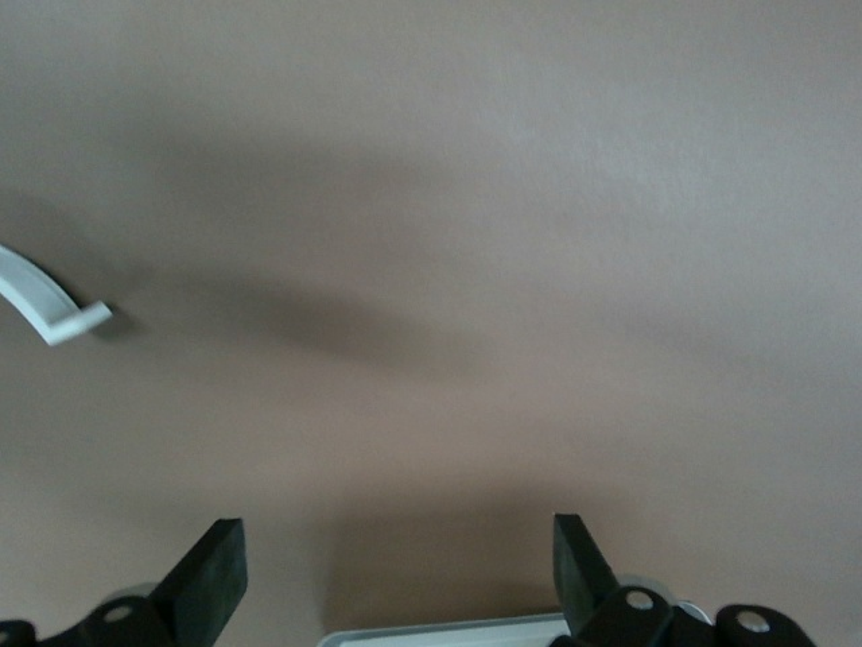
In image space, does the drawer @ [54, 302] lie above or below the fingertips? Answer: Above.
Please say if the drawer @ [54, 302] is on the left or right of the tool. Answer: Left.
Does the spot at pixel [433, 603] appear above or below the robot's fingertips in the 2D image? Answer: Below.
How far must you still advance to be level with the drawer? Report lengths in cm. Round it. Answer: 13 centimetres.
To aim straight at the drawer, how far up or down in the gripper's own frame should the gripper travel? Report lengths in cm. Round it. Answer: 7 centimetres up.
